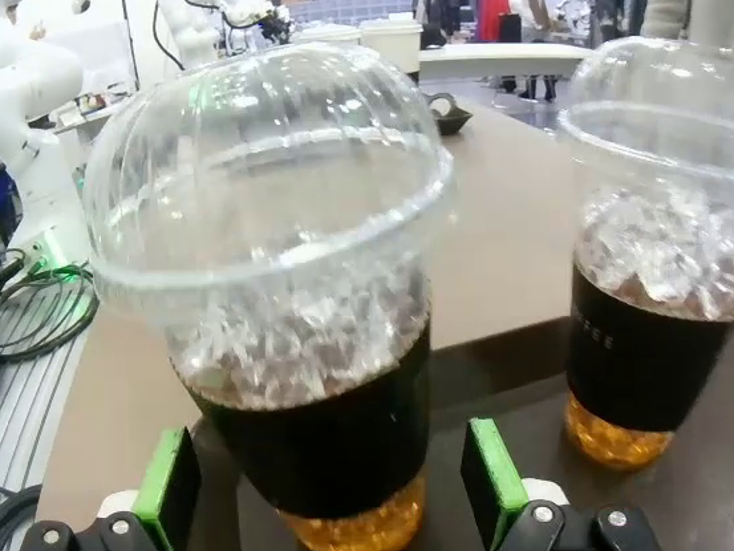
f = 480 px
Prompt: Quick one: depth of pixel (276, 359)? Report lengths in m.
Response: It's roughly 0.096 m from the lens.

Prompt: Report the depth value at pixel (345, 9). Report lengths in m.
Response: Its depth is about 5.908 m.

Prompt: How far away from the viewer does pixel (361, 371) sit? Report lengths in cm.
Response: Close to 10.3 cm.

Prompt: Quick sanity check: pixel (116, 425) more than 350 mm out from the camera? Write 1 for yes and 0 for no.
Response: 0

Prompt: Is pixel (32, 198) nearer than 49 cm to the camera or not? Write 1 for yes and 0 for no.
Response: 0

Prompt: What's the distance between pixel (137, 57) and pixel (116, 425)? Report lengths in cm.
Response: Looks like 266.7 cm.

